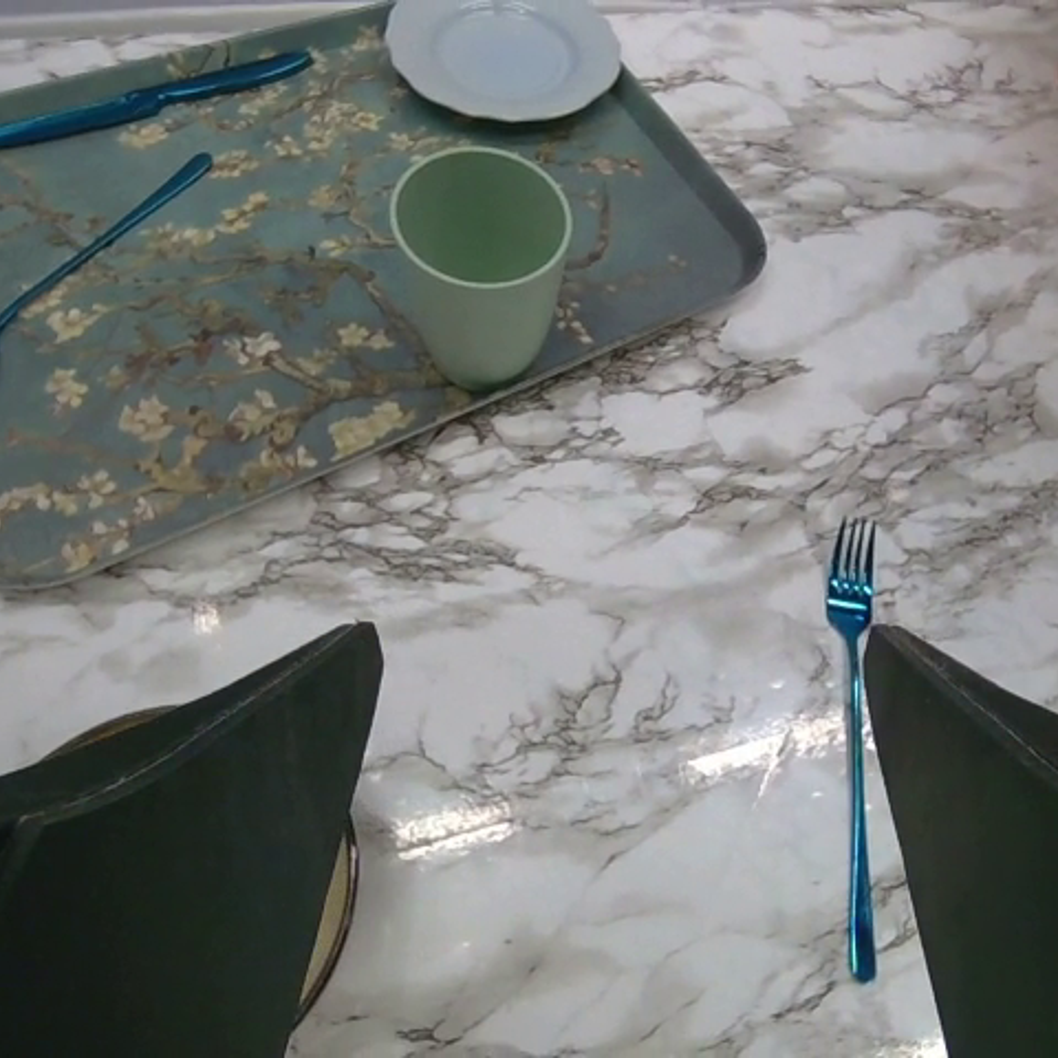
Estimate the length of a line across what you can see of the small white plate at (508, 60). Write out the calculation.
True size ~ 14.4 cm
Opposite edges: (393, 60), (620, 60)
Size in the image = 620 - 393 = 227 px
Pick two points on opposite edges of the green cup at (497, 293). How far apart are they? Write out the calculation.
True size ~ 10.8 cm
Opposite edges: (465, 148), (516, 376)
Size in the image = sqrt((516 - 465)**2 + (376 - 148)**2) = 234 px
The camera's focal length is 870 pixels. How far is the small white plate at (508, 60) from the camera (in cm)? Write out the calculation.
Depth = focal length * true size / size in the image = 870 * 14.4 / 227 = 55.2 cm
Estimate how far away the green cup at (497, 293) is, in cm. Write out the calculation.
Depth = focal length * true size / size in the image = 870 * 10.8 / 234 = 40.2 cm
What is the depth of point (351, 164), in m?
0.514
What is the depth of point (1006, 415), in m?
0.511
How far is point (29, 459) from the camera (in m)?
0.409
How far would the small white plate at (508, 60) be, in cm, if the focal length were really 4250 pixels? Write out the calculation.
Depth = focal length * true size / size in the image = 4250 * 14.4 / 227 = 269.6 cm
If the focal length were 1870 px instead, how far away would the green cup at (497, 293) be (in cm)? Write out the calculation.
Depth = focal length * true size / size in the image = 1870 * 10.8 / 234 = 86.3 cm
